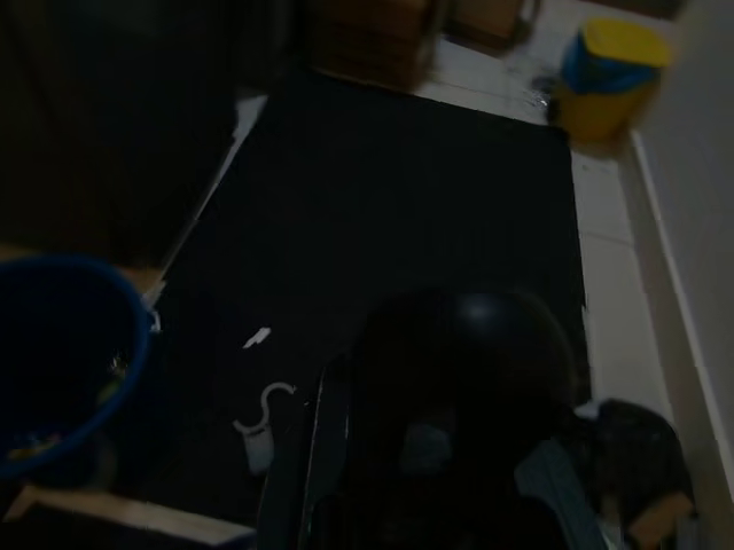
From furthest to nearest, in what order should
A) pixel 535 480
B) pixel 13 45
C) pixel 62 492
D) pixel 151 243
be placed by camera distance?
pixel 151 243, pixel 62 492, pixel 13 45, pixel 535 480

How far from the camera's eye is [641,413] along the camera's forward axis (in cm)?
79.6

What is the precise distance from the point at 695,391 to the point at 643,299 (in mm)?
240

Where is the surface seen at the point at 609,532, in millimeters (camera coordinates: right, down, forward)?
(390, 423, 748)

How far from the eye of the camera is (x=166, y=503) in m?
0.702

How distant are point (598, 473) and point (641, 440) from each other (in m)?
0.095

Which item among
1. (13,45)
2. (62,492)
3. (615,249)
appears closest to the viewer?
(13,45)

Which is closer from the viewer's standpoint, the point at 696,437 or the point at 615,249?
the point at 696,437

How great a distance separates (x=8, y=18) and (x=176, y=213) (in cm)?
44.2

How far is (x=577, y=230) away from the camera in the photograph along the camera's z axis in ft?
3.689

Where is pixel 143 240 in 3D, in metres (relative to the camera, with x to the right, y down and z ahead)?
(-0.415, -0.058, 0.851)

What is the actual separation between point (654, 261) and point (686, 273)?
93mm

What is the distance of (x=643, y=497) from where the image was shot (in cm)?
76.1

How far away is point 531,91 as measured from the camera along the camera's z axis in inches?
57.93

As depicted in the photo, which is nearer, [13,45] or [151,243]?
[13,45]

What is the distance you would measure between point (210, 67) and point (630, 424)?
1039 mm

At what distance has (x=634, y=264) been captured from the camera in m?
1.084

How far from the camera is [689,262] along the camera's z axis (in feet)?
3.087

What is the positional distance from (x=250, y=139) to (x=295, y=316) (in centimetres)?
53.6

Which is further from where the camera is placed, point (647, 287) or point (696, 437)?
point (647, 287)

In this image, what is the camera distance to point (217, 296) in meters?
0.915

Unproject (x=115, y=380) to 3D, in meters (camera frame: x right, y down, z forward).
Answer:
(-0.413, 0.179, 0.750)

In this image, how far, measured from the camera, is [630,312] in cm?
100.1
